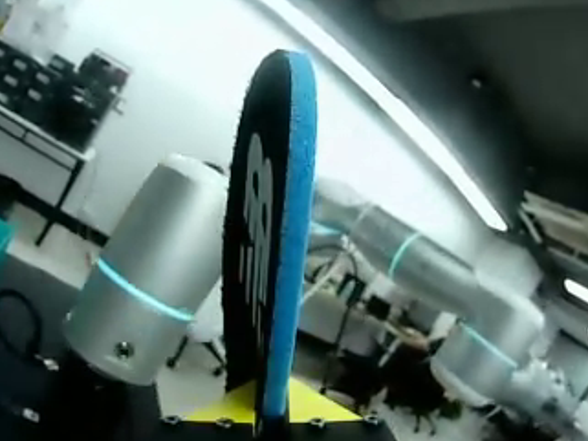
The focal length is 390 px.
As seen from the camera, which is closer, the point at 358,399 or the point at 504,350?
the point at 504,350

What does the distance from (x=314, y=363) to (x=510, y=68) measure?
333.4cm

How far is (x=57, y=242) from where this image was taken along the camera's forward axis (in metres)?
2.60

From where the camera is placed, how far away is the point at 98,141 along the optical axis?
8.963 ft

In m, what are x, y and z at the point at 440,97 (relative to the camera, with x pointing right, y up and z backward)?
(1.425, 1.194, -3.437)

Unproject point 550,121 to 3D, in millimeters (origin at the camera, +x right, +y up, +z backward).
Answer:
(2396, 938, -2951)

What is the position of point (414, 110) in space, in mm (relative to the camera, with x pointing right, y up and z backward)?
(1079, 980, -3236)

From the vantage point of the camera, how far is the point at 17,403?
0.42 m

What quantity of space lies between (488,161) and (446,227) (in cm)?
98.3

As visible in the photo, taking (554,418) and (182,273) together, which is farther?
(554,418)

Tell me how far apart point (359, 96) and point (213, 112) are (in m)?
1.40

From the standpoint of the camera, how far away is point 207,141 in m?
3.09

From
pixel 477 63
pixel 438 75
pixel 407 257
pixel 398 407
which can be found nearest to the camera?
pixel 407 257

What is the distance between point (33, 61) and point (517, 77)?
149.59 inches

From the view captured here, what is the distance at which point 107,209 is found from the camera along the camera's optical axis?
2.93 metres

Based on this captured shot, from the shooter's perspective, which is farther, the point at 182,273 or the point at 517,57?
the point at 517,57

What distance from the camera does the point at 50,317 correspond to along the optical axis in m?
0.68

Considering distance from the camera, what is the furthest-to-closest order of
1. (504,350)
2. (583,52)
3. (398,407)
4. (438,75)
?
(398,407)
(438,75)
(583,52)
(504,350)

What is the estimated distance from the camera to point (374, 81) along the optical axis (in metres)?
3.01

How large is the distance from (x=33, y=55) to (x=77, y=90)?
0.49 m

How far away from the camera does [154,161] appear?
9.740ft

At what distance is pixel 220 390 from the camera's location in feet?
7.30

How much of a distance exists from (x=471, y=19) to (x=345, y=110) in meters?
1.46
